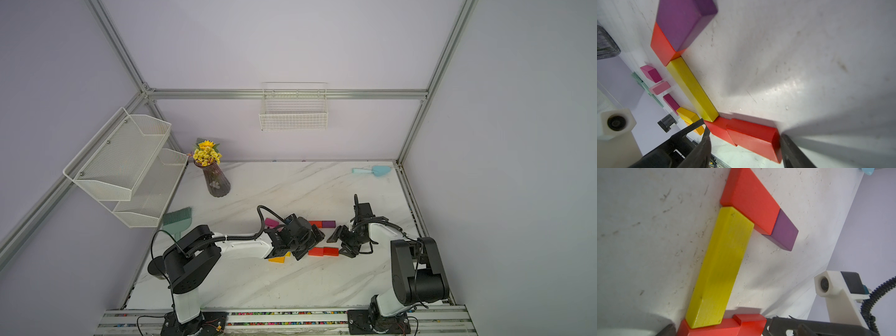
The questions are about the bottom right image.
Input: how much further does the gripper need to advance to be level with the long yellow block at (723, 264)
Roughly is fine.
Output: 2 cm
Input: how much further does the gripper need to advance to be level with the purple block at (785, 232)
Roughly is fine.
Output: 8 cm
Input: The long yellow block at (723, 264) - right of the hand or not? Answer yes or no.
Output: No
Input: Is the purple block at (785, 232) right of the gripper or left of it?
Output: Right
